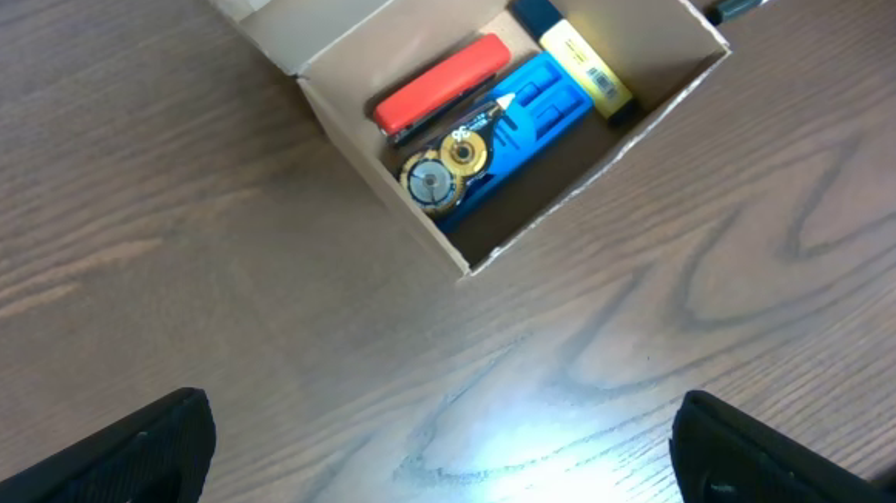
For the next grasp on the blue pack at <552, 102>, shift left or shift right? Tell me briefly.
The blue pack at <552, 102> lies to the gripper's right.

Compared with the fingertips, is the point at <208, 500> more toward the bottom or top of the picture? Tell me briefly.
The point at <208, 500> is closer to the bottom edge than the fingertips.

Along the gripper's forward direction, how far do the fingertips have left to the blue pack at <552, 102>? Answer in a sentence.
Counting only the direction the gripper points, the blue pack at <552, 102> is ahead of the jaw tips by 276 millimetres.

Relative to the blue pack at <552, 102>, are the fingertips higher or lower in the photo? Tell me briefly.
The fingertips are lower in the photo.

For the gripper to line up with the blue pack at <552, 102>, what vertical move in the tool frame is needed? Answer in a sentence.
The up/down offset of the blue pack at <552, 102> from the tool axis, in the gripper frame, is 6 millimetres up.

